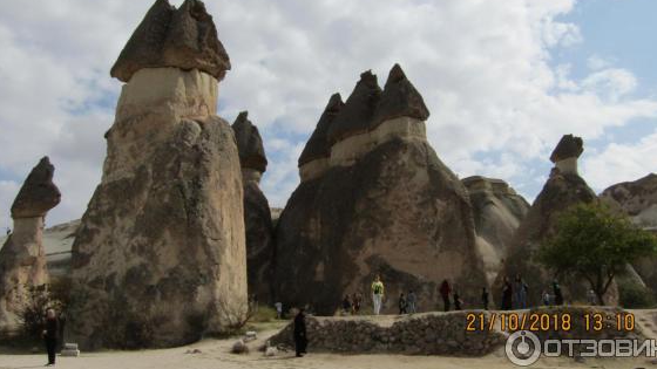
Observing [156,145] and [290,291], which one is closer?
[156,145]

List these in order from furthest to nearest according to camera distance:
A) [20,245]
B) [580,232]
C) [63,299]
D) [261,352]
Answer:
[20,245]
[580,232]
[63,299]
[261,352]

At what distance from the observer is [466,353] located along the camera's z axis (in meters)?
9.67

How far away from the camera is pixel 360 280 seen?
685 inches

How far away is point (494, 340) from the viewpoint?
960 cm

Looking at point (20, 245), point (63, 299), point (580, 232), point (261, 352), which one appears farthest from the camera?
point (20, 245)

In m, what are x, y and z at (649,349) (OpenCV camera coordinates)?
(4.22, 2.18, 9.28)

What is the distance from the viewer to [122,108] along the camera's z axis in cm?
1354

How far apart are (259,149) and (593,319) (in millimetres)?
16029

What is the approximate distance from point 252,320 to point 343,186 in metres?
5.98

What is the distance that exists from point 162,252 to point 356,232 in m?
6.89

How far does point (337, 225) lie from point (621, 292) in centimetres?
811

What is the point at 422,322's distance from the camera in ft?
33.4

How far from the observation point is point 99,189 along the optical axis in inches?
519

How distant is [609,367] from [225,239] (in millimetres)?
6695

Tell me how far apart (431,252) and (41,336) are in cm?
902

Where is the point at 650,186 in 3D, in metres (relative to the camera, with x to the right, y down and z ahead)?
(15.77, 0.11, 34.50)

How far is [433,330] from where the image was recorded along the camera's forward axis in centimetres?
1003

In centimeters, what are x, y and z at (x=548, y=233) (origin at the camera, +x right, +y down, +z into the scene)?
(662, 148, 2123)

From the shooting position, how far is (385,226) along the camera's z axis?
17.6 meters

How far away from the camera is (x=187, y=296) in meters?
11.7

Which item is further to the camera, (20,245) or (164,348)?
(20,245)
